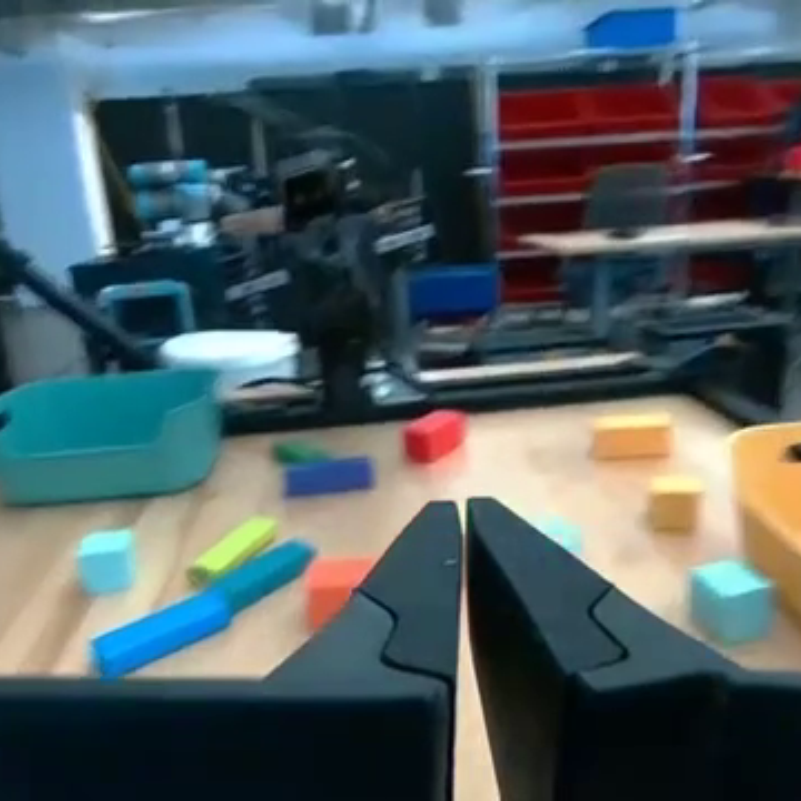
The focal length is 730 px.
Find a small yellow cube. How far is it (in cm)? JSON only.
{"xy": [675, 497], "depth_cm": 49.4}
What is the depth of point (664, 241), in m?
3.162
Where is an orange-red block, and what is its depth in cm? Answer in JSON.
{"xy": [437, 432], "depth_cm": 65.2}
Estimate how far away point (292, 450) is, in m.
0.669
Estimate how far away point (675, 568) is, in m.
0.454
